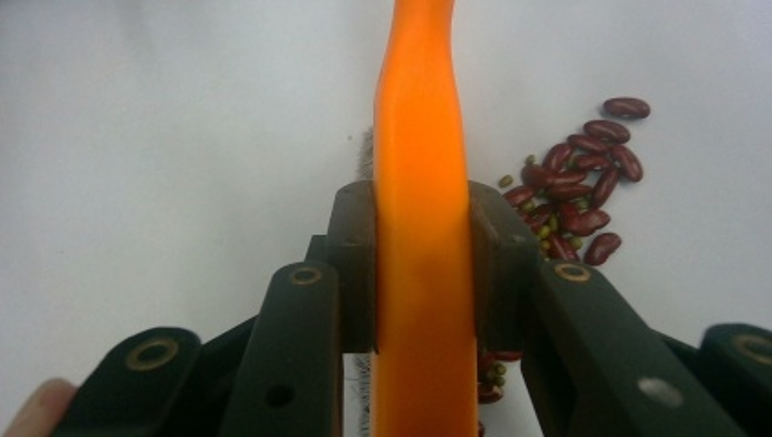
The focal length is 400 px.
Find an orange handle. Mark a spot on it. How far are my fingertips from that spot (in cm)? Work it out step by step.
Where the fingertips would meet: at (416, 241), depth ≈ 11.2 cm
Orange handle: at (425, 377), depth ≈ 8.2 cm
Forward = object depth − fingertip depth = 8.2 − 11.2 = -3.0 cm
Right of the fingertips ≈ -0.1 cm
Down from the fingertips ≈ 2.7 cm
Total distance = √(forward² + right² + down²) = √((-3.0)² + (-0.1)² + 2.7²) = 4.0 cm
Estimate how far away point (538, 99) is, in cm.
16.1
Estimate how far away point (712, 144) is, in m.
0.146
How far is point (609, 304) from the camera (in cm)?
6.3
